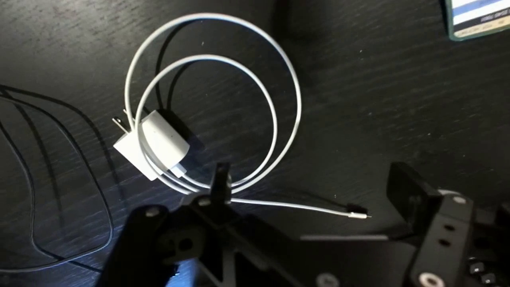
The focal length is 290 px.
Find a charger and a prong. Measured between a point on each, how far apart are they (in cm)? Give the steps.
Charger: pixel (167, 148), depth ≈ 23.6 cm
Prong: pixel (116, 118), depth ≈ 25.2 cm
Gap across the image ≈ 5.5 cm
Depth gap = 25.2 - 23.6 = 1.6 cm
Distance = √(gap across the image² + depth gap²) = √(5.5² + 1.6²) = 5.7 cm
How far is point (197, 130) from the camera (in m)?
0.259
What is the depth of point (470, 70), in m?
0.241
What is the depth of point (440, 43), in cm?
23.1
